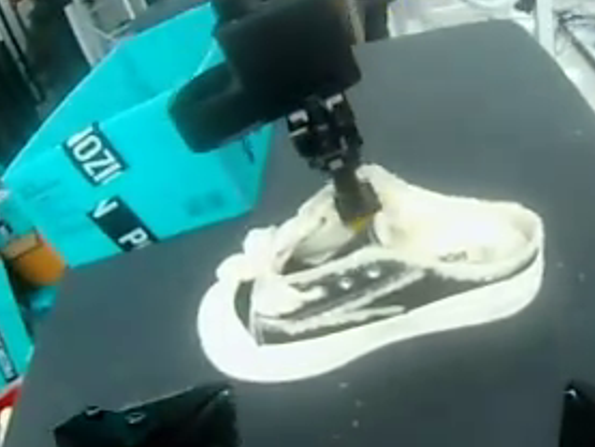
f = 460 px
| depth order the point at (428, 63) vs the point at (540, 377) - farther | The point at (428, 63) |
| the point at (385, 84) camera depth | 594 mm |
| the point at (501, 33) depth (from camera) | 619 mm |
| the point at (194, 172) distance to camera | 450 mm |
